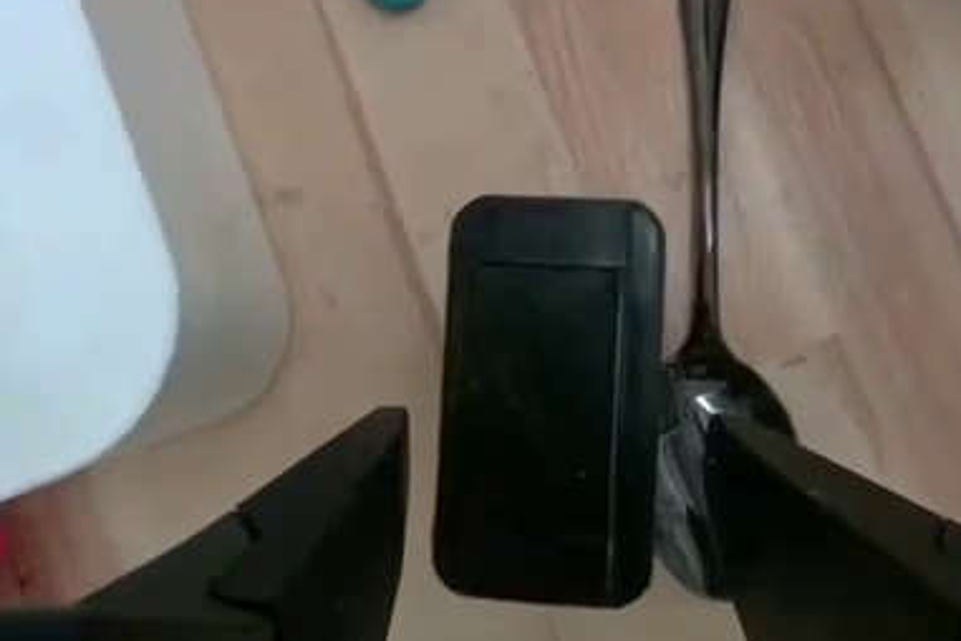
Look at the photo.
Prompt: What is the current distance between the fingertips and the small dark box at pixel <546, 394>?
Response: It's 0.008 meters.

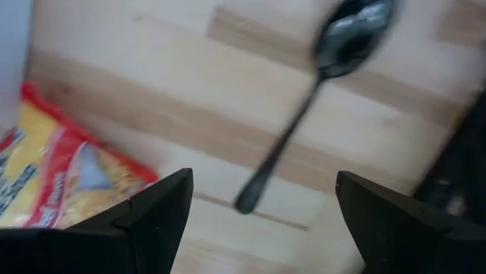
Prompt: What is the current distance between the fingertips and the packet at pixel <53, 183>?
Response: It's 0.165 meters.

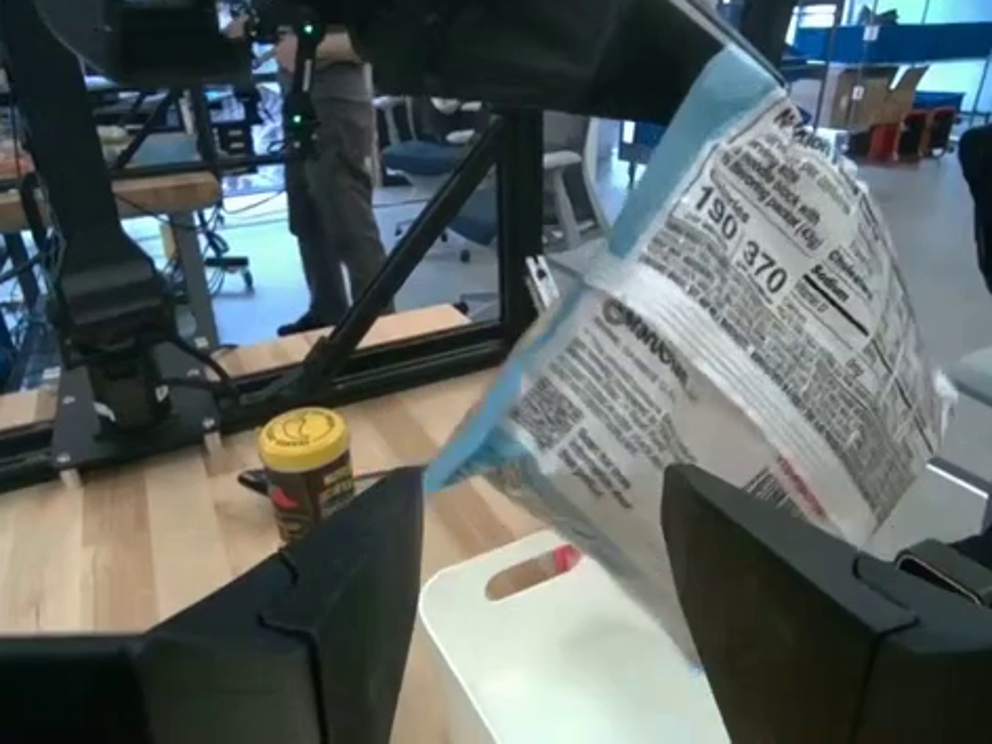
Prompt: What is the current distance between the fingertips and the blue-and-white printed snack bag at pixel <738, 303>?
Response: It's 0.060 meters.

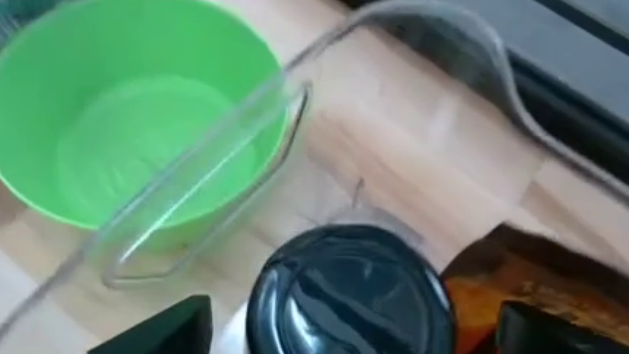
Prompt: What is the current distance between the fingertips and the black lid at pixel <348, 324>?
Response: It's 0.012 meters.

